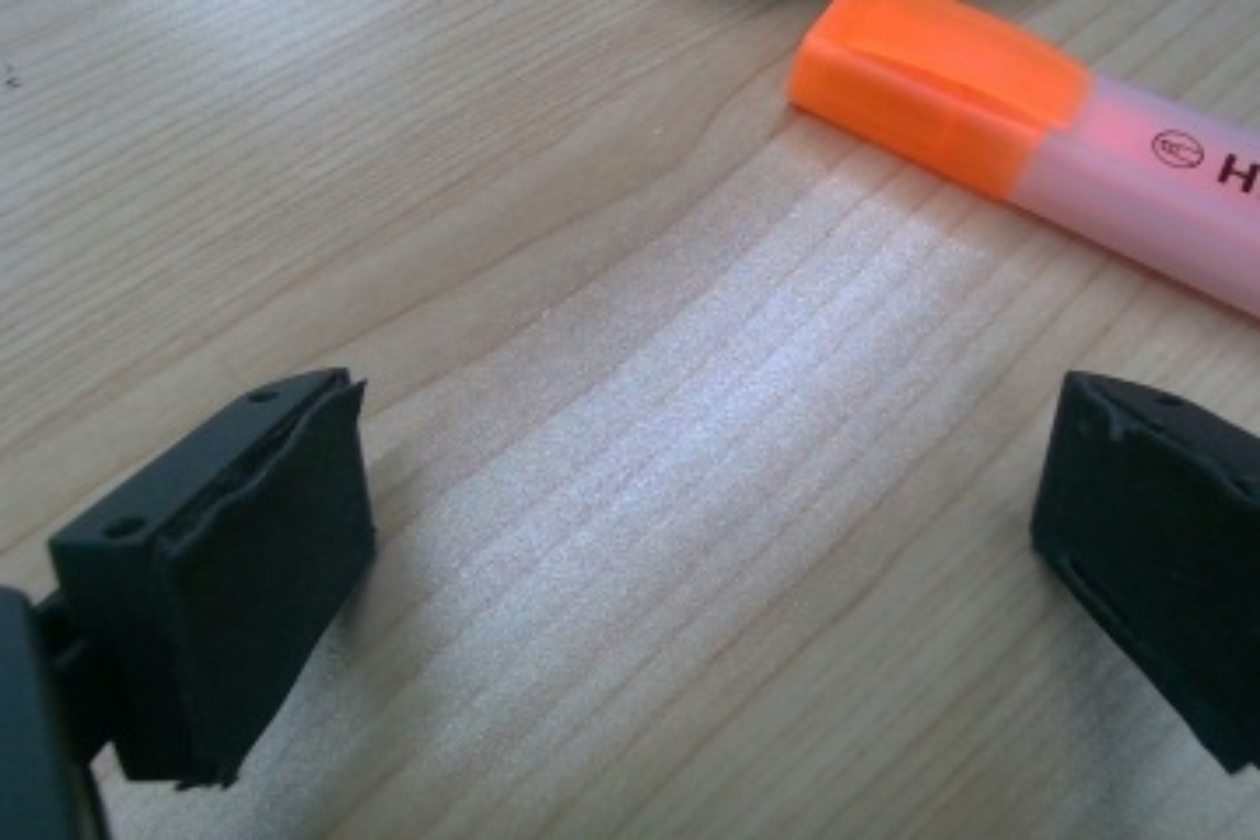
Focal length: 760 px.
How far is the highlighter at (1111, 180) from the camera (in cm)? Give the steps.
Real size ~ 2.3 cm
Opposite edges: (1086, 237), (1149, 97)
Size in pixels = sqrt((1149 - 1086)**2 + (237 - 97)**2) = 154 px
Distance from the camera = focal length * real size / size in pixels = 760 * 2.3 / 154 = 11.4 cm
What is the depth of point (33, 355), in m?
0.108
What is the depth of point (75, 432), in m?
0.103
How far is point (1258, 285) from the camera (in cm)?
10.6
